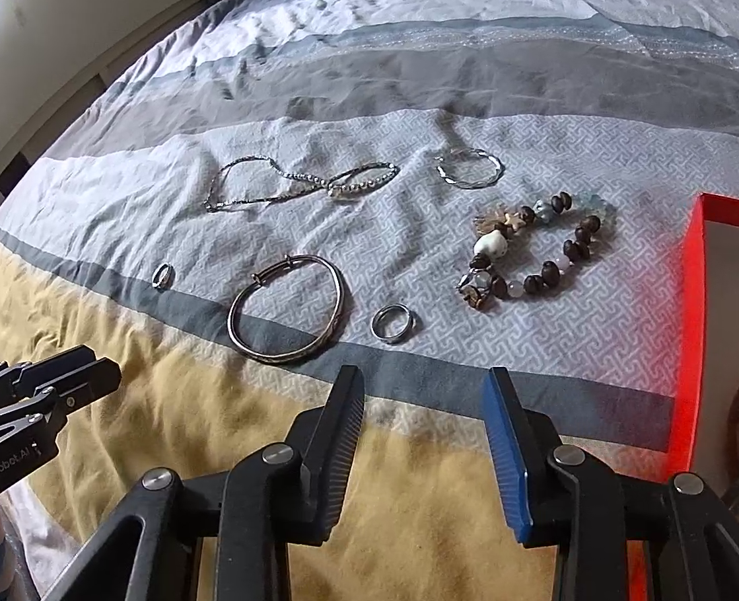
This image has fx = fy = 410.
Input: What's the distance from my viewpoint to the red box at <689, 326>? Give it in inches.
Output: 4.9 inches
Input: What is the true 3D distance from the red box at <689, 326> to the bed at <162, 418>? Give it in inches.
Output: 10.3 inches
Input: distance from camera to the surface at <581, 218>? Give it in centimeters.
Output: 18.7 centimeters
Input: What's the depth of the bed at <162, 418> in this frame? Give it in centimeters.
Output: 20.3 centimeters
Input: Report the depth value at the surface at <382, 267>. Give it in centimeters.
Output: 21.7 centimeters
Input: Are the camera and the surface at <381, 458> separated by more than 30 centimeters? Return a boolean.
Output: false
